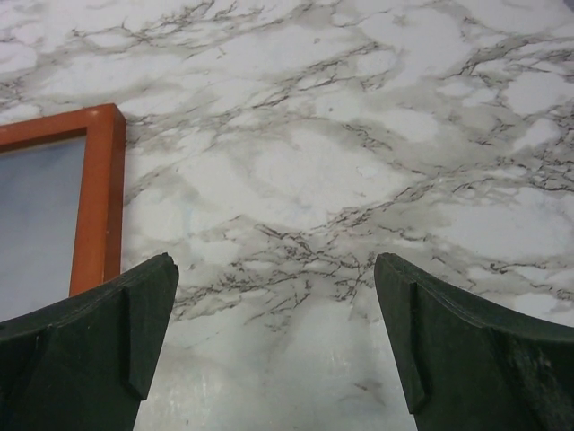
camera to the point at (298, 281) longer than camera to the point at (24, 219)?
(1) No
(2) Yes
1
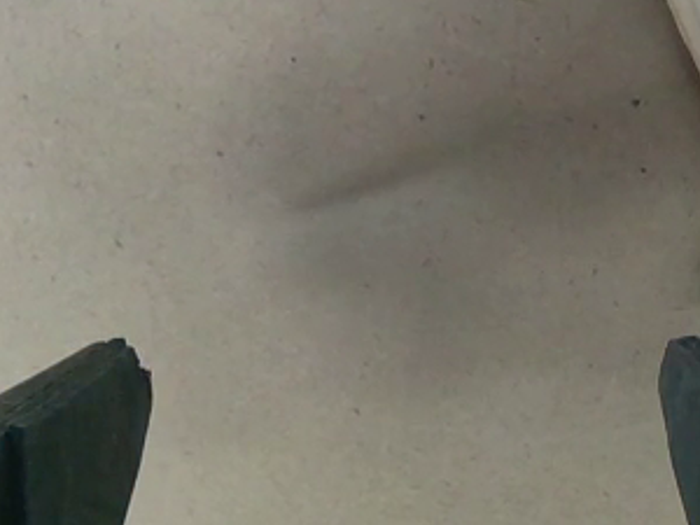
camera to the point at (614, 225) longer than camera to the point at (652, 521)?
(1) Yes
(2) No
2
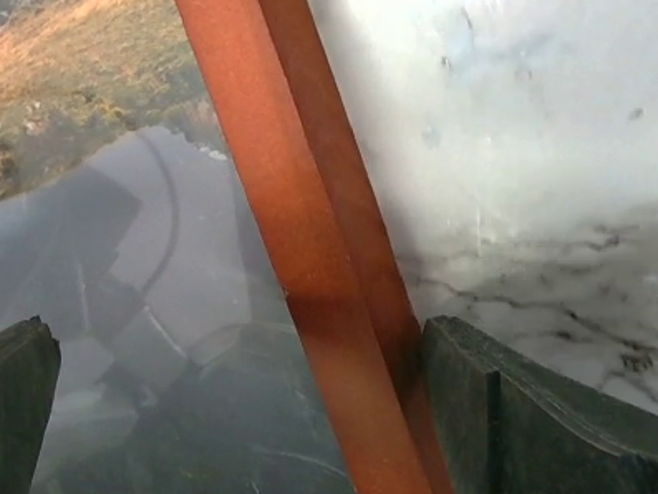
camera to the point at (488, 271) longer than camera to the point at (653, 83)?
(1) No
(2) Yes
2
